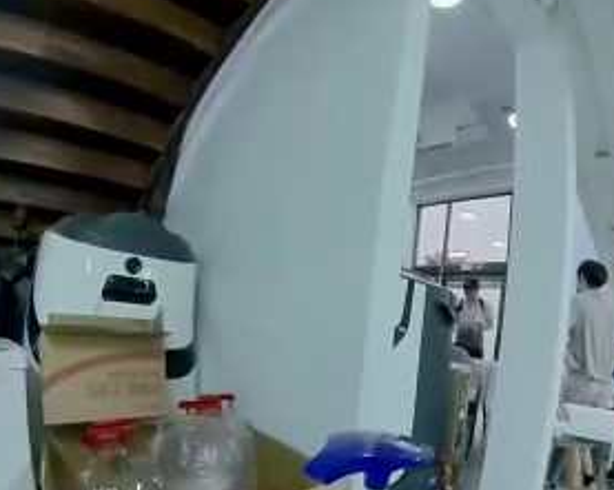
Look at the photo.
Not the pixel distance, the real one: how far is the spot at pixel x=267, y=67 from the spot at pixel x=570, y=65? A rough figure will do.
1.5 metres
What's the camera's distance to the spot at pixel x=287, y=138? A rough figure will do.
1.1 metres
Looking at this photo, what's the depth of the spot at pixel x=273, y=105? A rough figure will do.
1.3 metres
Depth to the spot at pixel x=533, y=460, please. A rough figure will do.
0.9 metres
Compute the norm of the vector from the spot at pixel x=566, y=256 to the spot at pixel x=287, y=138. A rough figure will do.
1.1 metres
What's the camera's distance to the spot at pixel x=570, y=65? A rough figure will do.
1.5 metres
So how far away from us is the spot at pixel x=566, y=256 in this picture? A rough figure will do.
1.1 metres
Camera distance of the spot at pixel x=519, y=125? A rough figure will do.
1.4 metres
